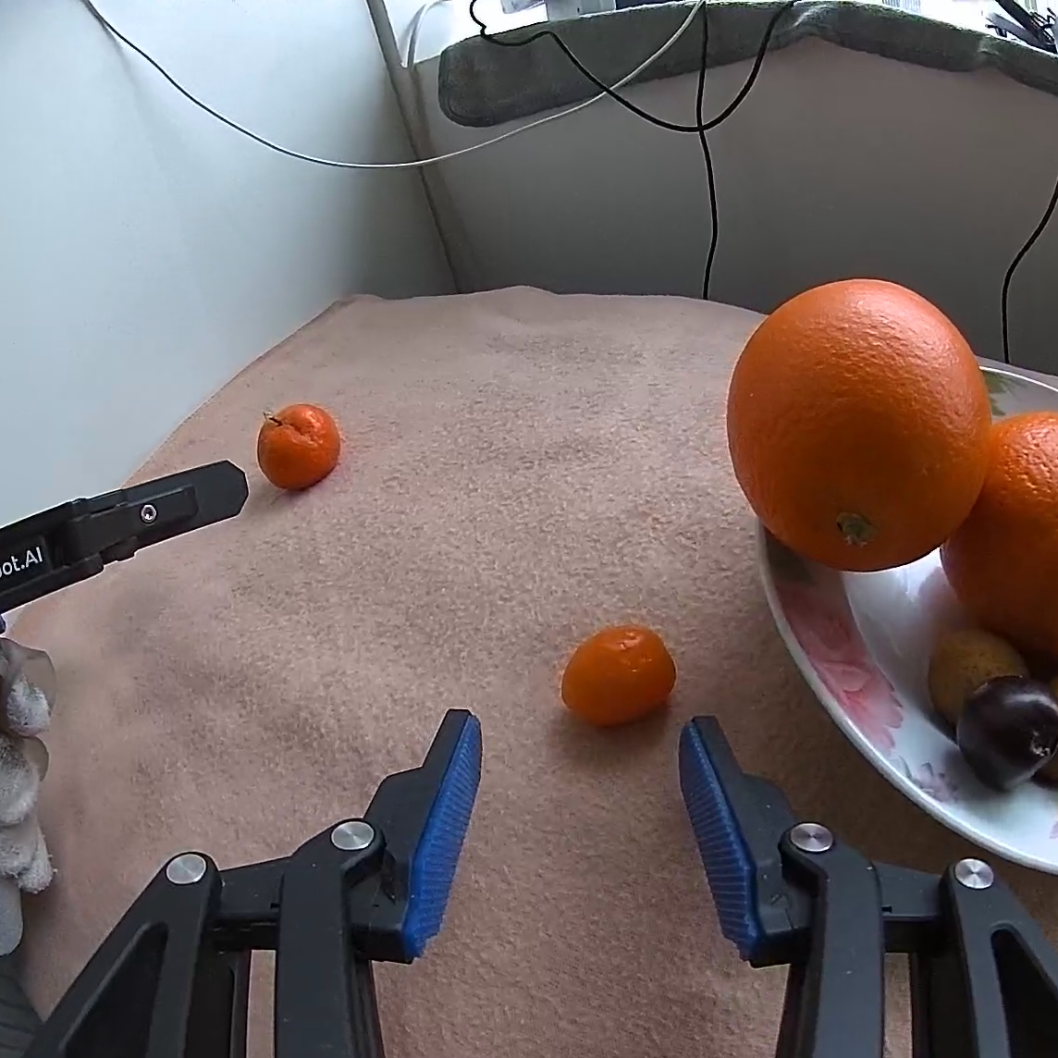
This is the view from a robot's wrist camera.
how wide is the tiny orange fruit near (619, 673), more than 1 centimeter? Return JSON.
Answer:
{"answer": true}
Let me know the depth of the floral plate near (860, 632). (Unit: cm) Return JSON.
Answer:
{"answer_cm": 13.1}
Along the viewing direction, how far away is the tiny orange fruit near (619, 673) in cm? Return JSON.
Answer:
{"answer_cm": 13.7}
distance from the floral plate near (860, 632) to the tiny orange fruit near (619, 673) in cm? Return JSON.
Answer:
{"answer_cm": 6.2}
